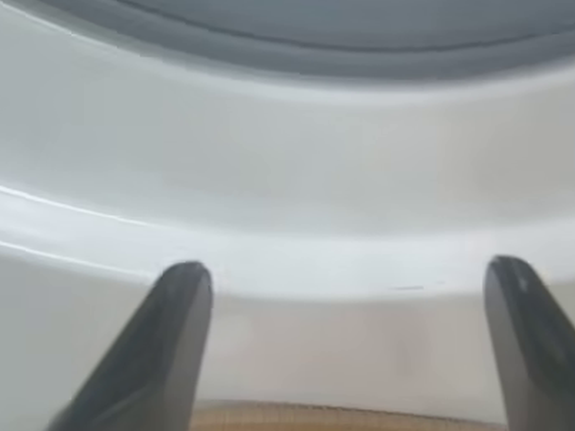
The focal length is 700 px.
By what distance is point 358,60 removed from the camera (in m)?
0.205

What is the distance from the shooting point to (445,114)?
219mm

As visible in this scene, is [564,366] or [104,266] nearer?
[564,366]

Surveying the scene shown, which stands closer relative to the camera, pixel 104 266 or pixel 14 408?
pixel 104 266

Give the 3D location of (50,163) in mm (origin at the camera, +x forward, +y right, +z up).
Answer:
(237, -78, 17)

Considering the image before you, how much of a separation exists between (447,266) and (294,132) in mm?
74

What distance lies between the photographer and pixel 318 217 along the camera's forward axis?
0.821ft

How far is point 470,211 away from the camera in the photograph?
0.242 meters

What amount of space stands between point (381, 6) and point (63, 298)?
161 millimetres

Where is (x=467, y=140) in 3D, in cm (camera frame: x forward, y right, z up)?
(22.6, 6.0, 2.5)

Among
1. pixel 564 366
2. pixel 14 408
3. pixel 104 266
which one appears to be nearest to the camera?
pixel 564 366

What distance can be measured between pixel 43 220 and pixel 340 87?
0.366ft

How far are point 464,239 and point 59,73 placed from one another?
5.69 inches

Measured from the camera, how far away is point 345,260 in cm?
25.4

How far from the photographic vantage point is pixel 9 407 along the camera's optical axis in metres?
0.344

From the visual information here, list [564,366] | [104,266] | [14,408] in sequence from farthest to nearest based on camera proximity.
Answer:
[14,408]
[104,266]
[564,366]

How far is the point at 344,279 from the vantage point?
0.256 m

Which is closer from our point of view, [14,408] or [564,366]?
[564,366]

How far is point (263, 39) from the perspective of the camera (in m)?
0.202

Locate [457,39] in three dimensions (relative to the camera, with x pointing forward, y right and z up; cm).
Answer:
(19.8, 5.0, 5.1)

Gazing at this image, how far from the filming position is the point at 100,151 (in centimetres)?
23.4

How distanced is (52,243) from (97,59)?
72 millimetres

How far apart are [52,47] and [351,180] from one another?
10.3cm
